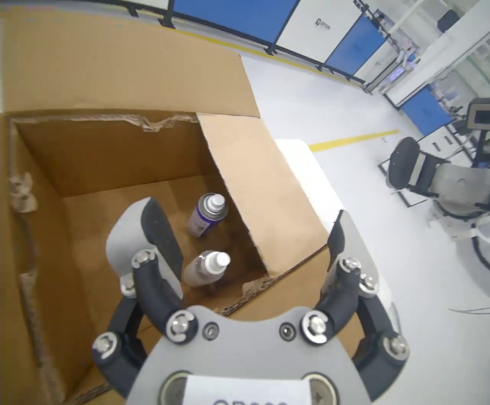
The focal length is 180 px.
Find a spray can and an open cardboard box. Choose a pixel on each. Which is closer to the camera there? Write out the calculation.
Spray can: pixel (209, 213), depth: about 25.8 cm
Open cardboard box: pixel (96, 152), depth: about 22.0 cm
Depths: 22.0 < 25.8
Closer: open cardboard box
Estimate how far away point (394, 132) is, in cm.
352.1
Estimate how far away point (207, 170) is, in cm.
38.6
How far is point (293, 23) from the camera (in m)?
2.195
